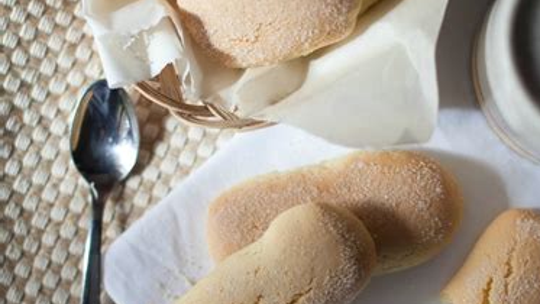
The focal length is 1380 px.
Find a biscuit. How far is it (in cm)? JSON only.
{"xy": [361, 188], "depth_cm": 55.9}
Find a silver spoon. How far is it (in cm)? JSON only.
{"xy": [102, 174], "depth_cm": 59.0}
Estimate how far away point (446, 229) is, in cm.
55.7
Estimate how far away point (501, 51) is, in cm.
52.8
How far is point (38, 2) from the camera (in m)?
0.595
